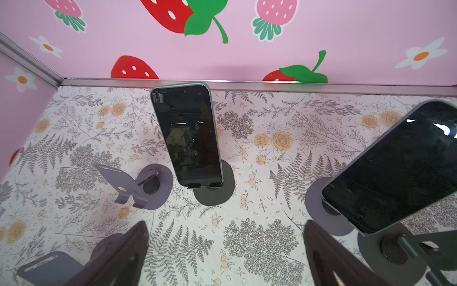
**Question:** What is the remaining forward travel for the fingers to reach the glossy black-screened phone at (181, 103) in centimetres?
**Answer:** Around 12.2 cm

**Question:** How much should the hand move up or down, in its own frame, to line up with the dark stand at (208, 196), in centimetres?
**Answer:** 13.9 cm down

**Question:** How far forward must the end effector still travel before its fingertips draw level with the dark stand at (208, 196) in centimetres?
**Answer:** Around 16.4 cm

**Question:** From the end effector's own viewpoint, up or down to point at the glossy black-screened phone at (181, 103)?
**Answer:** Up

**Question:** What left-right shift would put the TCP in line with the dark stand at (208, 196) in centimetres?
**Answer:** 2.9 cm left

